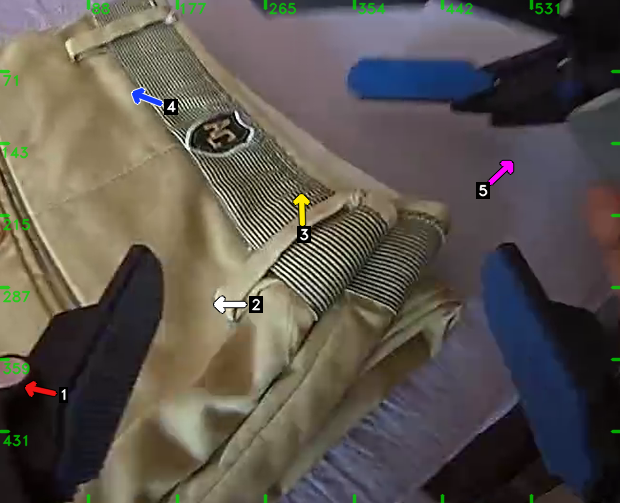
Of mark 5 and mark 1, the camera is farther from mark 5.
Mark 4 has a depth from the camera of 22.0 cm.
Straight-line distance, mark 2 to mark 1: 9.4 cm.
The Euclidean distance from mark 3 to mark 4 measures 8.7 cm.
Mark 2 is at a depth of 17.0 cm.
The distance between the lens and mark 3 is 18.6 cm.
